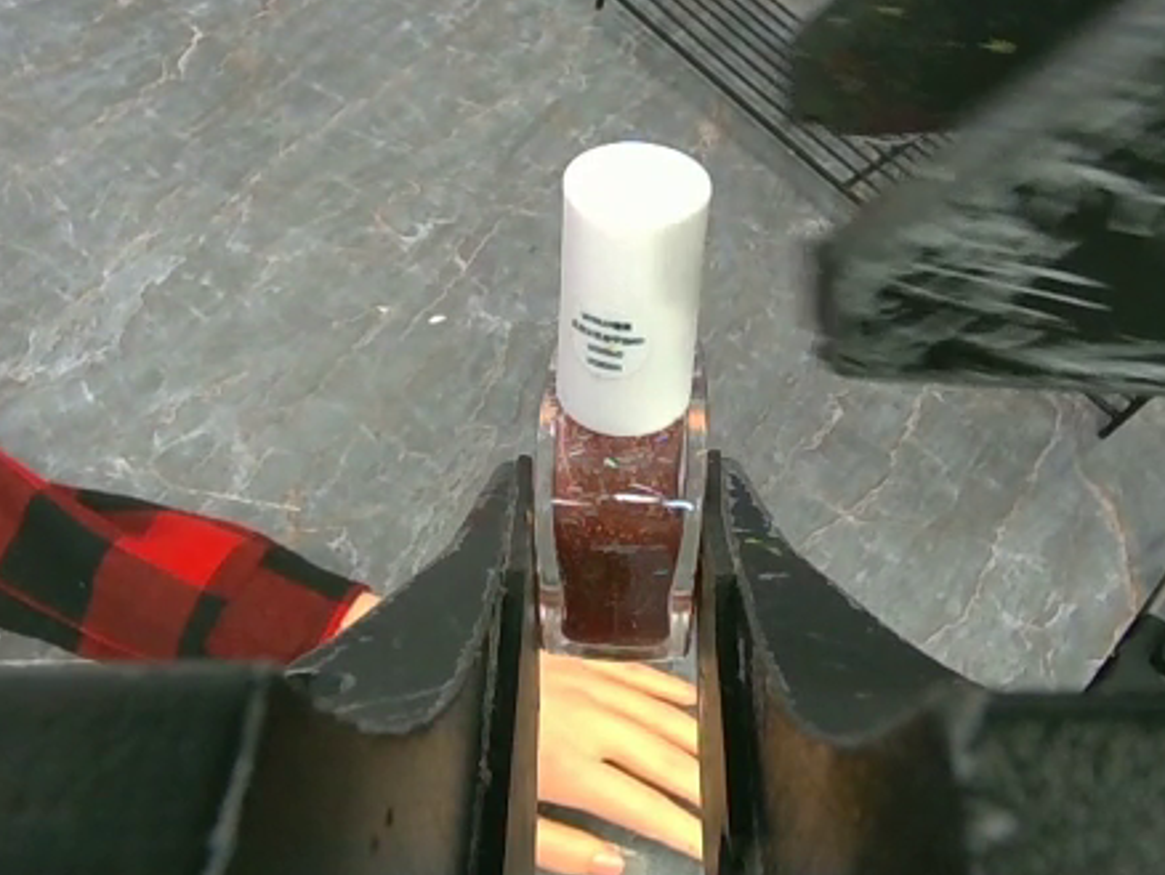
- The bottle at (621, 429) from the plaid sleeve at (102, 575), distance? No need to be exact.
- 33cm.
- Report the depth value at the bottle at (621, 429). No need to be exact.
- 12cm.
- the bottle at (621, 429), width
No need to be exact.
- 2cm.
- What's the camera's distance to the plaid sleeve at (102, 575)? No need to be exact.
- 38cm.
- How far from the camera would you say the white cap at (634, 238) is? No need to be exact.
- 10cm.
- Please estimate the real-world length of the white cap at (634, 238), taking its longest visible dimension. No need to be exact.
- 3cm.
